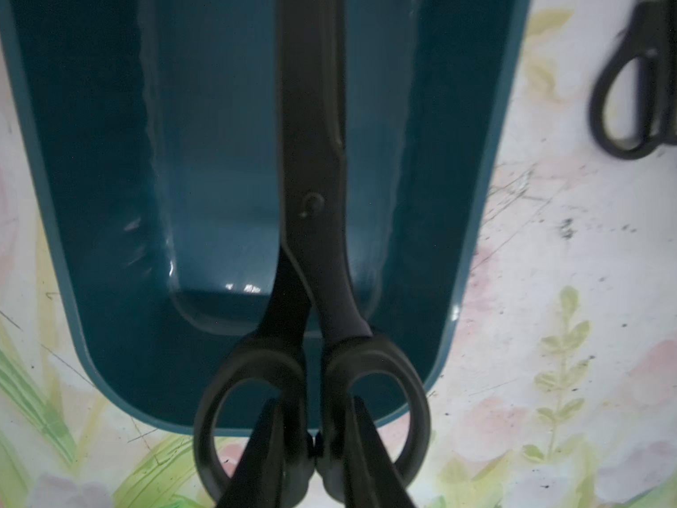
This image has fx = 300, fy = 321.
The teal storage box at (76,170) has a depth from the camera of 11.3 cm.
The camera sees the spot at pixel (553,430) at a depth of 26.2 cm.
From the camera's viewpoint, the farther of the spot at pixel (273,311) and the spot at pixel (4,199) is the spot at pixel (4,199).
